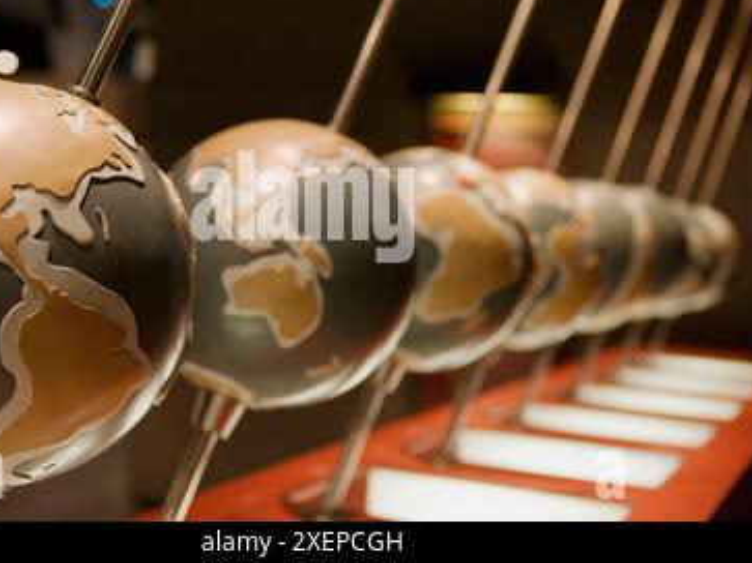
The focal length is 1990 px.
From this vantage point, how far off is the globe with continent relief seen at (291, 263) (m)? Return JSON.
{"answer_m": 1.632}

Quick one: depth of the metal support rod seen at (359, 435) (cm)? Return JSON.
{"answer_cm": 223.5}

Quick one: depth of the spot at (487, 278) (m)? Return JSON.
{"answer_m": 2.038}

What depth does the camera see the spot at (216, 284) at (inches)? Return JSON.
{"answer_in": 64.1}

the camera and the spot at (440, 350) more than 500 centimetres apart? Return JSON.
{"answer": false}

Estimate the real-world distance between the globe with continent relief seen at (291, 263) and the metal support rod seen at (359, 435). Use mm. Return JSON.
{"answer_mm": 640}

